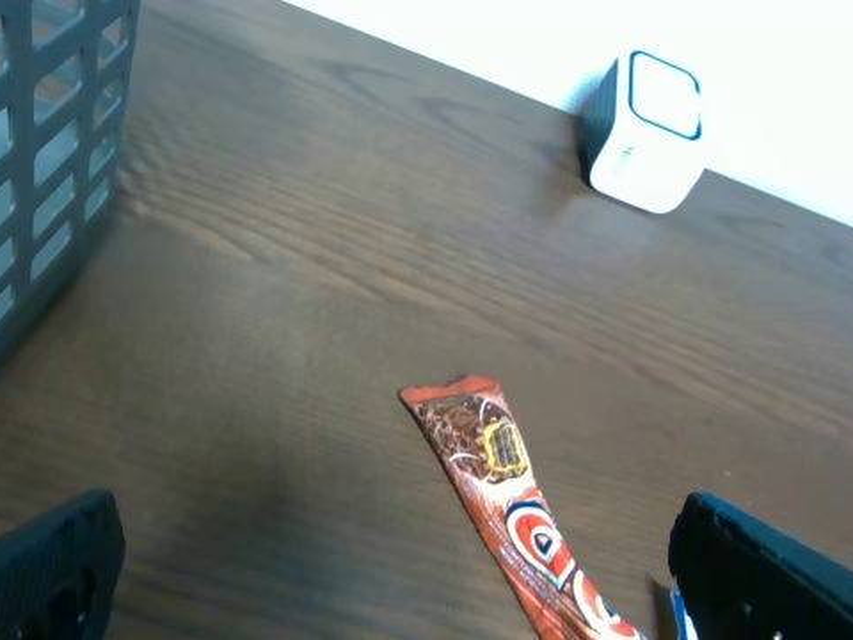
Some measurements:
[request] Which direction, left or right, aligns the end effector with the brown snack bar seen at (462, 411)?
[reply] right
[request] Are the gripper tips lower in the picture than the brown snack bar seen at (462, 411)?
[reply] yes
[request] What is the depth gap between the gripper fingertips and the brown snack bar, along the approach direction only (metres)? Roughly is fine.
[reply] 0.15
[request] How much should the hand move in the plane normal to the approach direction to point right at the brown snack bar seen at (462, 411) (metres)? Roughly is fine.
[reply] right 0.03 / down 0.08
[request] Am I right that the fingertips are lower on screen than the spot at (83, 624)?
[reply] no
